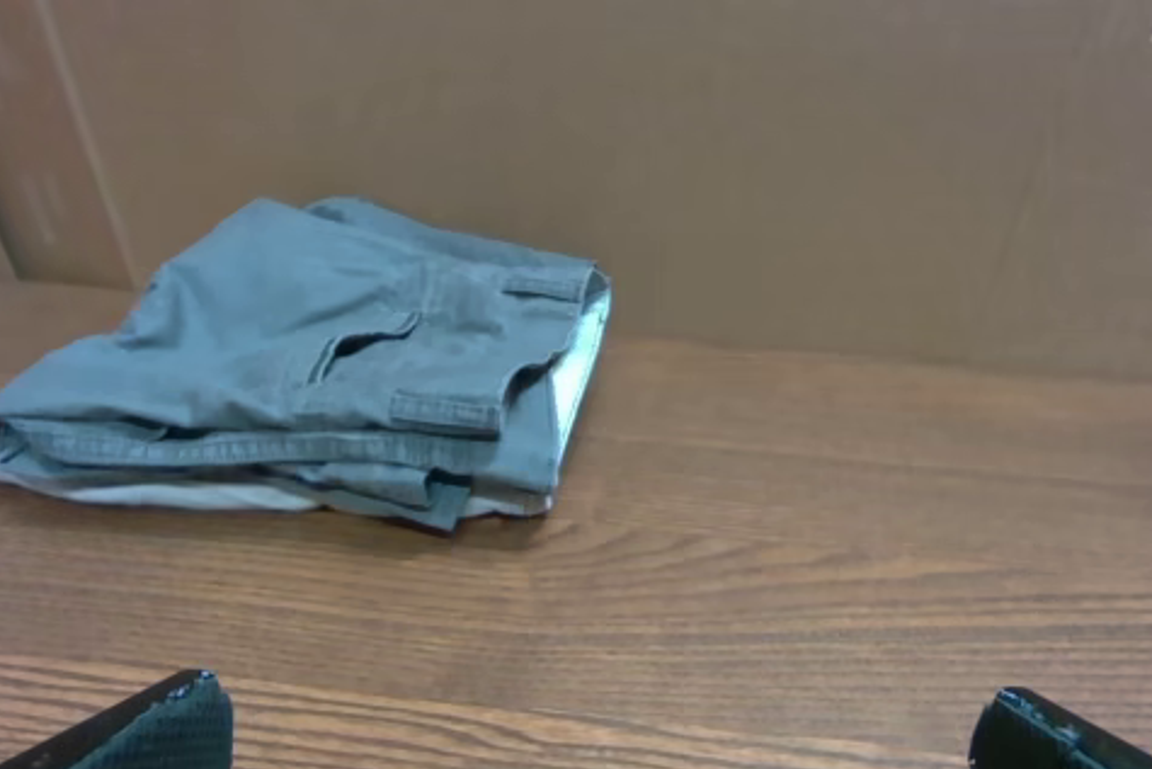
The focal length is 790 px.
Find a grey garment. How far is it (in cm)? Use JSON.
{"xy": [304, 365], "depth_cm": 37.4}
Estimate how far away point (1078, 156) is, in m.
0.52
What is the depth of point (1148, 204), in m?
0.53
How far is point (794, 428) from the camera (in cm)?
50.1
